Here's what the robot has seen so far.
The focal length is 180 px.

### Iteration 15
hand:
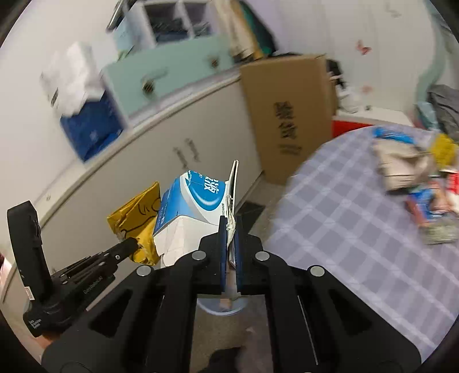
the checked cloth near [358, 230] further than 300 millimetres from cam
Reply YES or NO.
NO.
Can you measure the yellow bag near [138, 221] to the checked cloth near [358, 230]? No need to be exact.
253 millimetres.

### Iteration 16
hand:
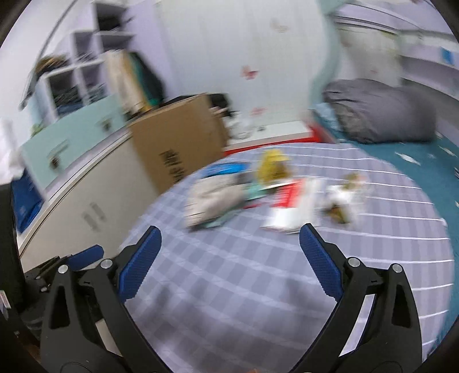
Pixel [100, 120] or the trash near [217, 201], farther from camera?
Pixel [100, 120].
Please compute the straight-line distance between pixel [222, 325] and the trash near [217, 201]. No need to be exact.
168 millimetres.

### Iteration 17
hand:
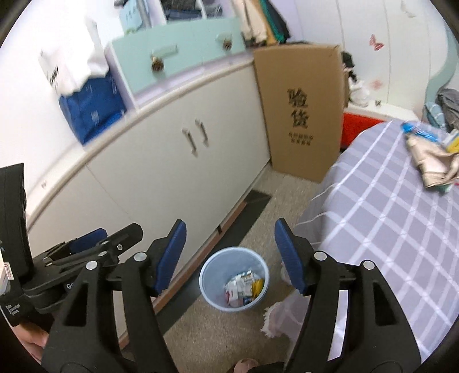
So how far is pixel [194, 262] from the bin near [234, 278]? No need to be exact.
261 millimetres.
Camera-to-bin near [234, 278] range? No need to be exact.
712 millimetres.

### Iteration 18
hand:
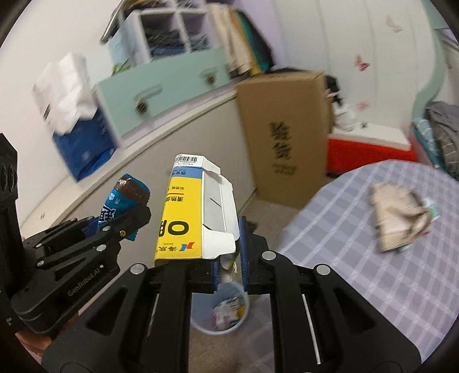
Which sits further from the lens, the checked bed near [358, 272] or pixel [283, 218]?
Pixel [283, 218].
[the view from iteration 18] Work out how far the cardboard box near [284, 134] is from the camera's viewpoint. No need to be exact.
888 millimetres.
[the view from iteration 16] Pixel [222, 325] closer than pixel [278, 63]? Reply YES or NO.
YES.

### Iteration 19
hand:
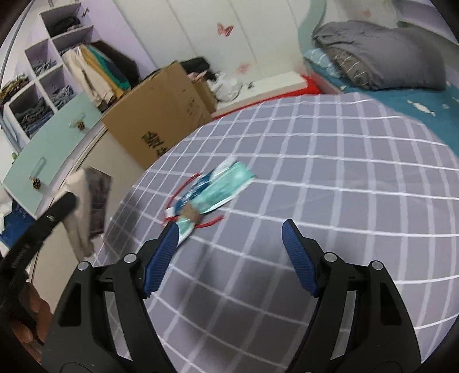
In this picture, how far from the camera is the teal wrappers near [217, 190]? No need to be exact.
190 millimetres.
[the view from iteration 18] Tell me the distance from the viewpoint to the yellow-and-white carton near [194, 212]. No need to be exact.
100 millimetres.

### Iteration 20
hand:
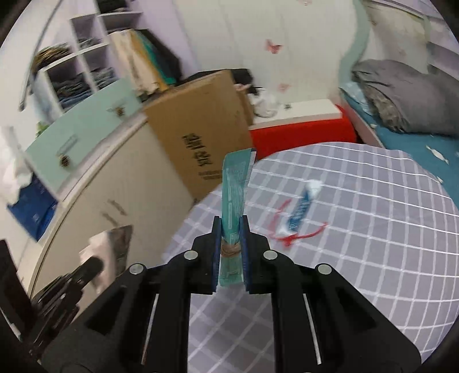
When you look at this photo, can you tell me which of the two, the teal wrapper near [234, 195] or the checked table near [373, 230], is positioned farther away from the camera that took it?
The checked table.
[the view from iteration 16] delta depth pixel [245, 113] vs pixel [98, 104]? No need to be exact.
724 millimetres.
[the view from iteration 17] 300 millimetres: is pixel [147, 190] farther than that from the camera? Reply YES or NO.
YES.
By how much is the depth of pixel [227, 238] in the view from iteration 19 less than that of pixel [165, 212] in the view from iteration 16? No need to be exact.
173 millimetres.
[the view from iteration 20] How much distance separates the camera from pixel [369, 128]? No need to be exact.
791 millimetres.
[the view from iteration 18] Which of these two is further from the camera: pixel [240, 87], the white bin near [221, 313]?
Pixel [240, 87].
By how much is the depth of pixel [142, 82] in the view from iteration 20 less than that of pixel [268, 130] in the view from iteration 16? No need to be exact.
542 millimetres.
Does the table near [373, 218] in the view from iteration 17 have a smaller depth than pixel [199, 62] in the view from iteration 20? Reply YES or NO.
YES.
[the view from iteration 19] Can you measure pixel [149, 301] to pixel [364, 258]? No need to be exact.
203 millimetres.
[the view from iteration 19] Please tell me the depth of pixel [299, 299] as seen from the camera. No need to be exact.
98 millimetres.
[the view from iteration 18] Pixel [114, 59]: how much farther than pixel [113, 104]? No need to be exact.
165 millimetres.
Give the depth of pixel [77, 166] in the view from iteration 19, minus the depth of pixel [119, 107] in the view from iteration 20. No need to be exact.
-177 millimetres.
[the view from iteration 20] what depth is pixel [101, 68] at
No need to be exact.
764 millimetres.
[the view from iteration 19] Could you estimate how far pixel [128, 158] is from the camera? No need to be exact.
952 millimetres.
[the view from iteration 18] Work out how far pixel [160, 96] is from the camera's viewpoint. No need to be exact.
671 millimetres.
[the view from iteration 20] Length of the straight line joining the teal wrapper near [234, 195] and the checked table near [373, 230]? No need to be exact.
221 millimetres.
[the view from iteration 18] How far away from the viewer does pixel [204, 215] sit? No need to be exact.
102 millimetres.
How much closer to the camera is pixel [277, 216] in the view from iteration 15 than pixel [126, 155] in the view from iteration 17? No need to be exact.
268 millimetres.
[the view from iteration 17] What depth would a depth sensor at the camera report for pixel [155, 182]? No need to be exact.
580 millimetres.
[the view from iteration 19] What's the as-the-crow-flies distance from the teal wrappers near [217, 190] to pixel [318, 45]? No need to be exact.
1326 millimetres.
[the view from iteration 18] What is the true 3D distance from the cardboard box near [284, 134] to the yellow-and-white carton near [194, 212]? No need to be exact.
880 millimetres.
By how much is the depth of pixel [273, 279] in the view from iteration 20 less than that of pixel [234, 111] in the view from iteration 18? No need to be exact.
876 millimetres.
